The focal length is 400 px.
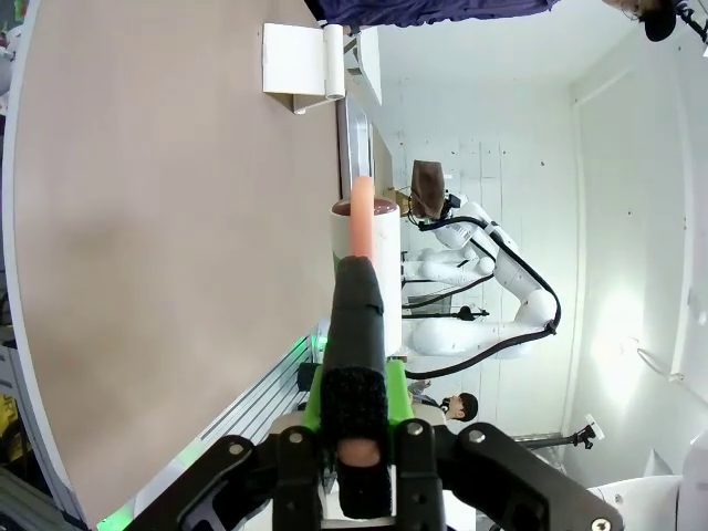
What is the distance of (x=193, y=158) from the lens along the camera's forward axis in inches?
12.66

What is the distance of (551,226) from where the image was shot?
3.83 metres

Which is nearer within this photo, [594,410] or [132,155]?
[132,155]

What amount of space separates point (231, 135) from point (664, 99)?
9.107ft

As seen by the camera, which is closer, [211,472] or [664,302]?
[211,472]

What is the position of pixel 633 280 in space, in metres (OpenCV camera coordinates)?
(2.103, -0.045, 2.609)

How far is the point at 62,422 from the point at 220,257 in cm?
23.1

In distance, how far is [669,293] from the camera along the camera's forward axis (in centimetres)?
207.7

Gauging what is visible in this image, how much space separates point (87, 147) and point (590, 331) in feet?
13.59

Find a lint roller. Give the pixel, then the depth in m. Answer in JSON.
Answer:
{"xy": [365, 245], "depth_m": 0.200}

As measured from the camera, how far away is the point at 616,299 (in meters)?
2.92

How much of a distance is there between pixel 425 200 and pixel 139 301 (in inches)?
36.04

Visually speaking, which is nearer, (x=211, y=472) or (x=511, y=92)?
(x=211, y=472)

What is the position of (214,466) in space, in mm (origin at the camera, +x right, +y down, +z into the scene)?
(-38, 46, 91)

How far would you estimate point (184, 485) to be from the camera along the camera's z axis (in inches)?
3.29

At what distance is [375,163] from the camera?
94.02 inches

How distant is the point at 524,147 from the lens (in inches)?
149.07

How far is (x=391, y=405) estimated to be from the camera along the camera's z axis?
0.12 meters
